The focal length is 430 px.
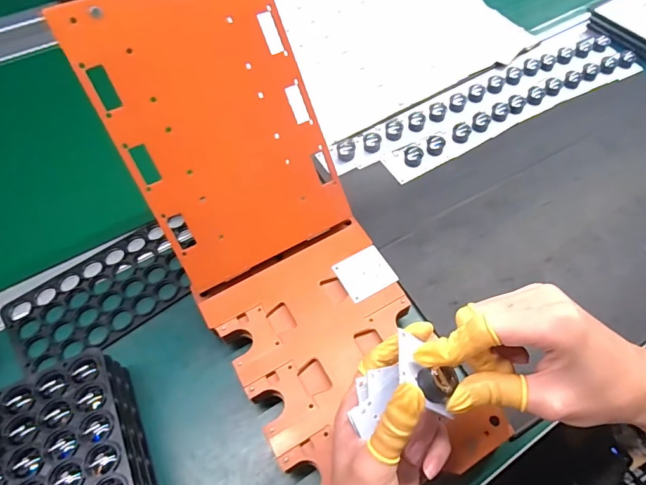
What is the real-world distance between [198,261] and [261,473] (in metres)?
0.18

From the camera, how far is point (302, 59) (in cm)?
60.2

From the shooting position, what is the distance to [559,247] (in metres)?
0.43

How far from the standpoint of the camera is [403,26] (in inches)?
25.74

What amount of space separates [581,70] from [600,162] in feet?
0.55

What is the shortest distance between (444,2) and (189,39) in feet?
1.66

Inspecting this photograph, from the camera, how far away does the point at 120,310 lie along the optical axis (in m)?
0.43

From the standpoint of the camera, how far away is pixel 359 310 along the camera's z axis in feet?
1.27

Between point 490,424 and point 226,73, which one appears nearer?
point 490,424

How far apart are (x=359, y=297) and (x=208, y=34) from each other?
251 mm

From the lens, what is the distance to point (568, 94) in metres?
0.56

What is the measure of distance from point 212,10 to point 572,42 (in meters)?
0.55

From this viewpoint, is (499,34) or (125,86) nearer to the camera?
(125,86)

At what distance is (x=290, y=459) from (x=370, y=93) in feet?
1.46

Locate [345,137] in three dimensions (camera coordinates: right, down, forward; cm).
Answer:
(2.9, -13.1, 53.9)

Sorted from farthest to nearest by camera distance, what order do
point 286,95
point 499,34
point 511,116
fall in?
point 499,34 → point 511,116 → point 286,95

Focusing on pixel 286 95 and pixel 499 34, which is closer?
pixel 286 95

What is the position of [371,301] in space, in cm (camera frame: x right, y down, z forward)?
(4.5, 5.3, 39.0)

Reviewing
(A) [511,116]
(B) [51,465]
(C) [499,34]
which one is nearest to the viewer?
(B) [51,465]

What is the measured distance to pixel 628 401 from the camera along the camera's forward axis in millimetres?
232

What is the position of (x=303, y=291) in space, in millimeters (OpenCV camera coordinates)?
(-16, 45, 398)

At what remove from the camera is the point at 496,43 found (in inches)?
24.52

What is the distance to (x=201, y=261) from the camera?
38.2 cm
